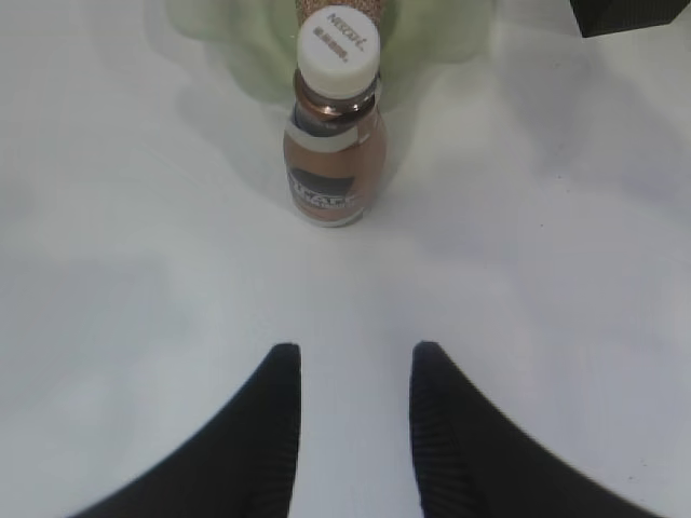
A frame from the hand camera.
(1) Camera-to-pixel (687, 21) range, in centimetres? Digits only.
Solution: 40.5
(2) How far does the camera sit from pixel (420, 177), in centimetres? Digits only.
Solution: 36.8
(3) Checking: how far is pixel (322, 490) from my camera right now, in centimetres? Digits only.
Solution: 31.7
(4) If I drew a straight line from pixel (81, 112) to pixel (686, 410), how long would it be, in centimetres? Digits only.
Solution: 44.4
(5) Need depth of pixel (81, 112) from the camera. (Unit: centimetres) Digits only.
Solution: 37.3
(6) How far is pixel (629, 227) from me, looking through this camera, in centimetres? Digits only.
Solution: 36.3
(7) Say the depth of pixel (36, 168). (Unit: centimetres) Digits only.
Solution: 36.2
(8) So how far away from us is pixel (686, 410) in this picture, in centimetres? Digits only.
Solution: 33.4
